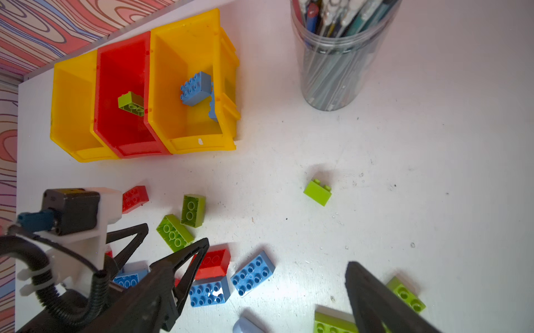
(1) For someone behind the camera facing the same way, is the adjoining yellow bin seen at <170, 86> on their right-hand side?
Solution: no
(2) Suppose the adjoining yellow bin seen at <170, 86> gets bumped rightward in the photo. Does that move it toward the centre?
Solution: yes
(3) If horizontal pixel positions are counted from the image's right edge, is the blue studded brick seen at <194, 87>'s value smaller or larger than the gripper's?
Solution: larger
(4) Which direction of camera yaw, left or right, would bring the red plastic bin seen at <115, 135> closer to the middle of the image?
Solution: left
